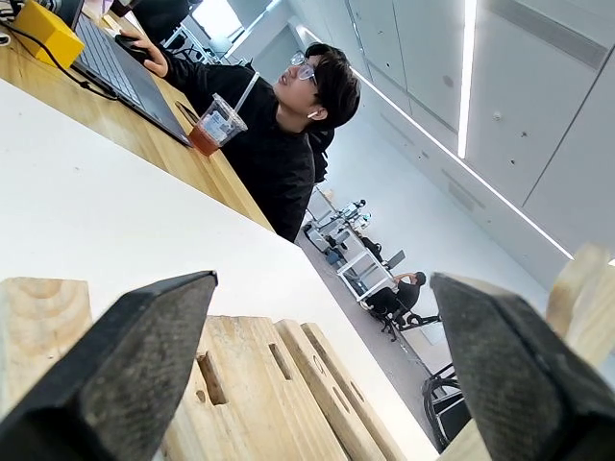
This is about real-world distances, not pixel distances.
* **point-to-point distance the spot at 171,171–the spot at 296,98:** 56.8cm
* **the spot at 296,98 camera distance:** 89.4cm
* **the spot at 282,326 to the spot at 246,362 depth separation:** 10.9cm
* **measured distance the spot at 104,426 to the spot at 282,326:** 29.3cm
